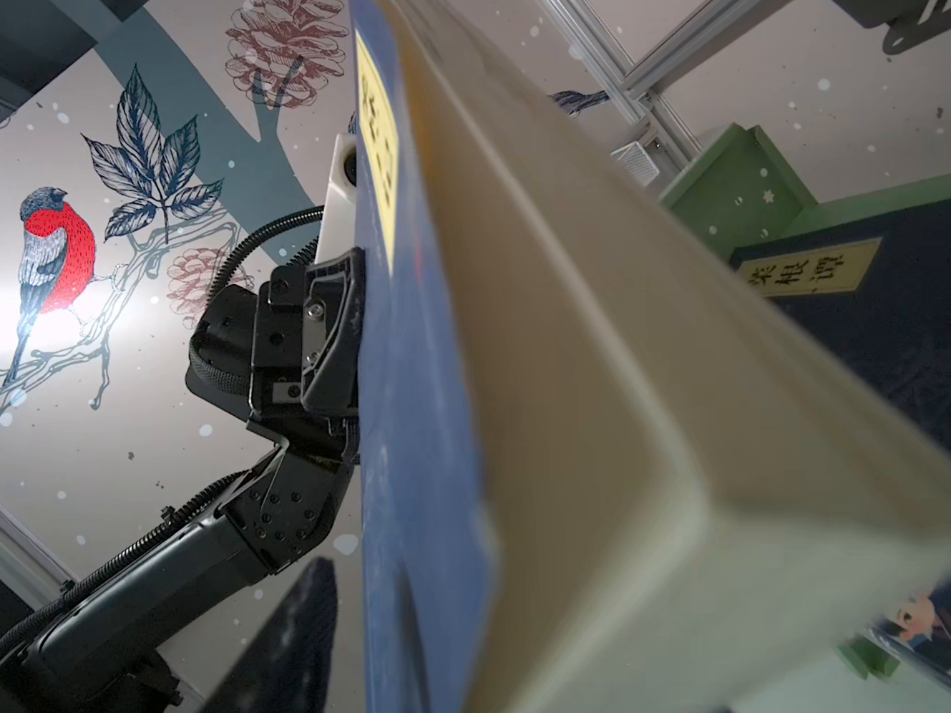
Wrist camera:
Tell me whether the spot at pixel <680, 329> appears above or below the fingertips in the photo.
above
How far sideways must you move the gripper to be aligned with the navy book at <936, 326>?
right 18.5 cm
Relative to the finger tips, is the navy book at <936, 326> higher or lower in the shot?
higher
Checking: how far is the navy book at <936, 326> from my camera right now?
about 18.4 cm
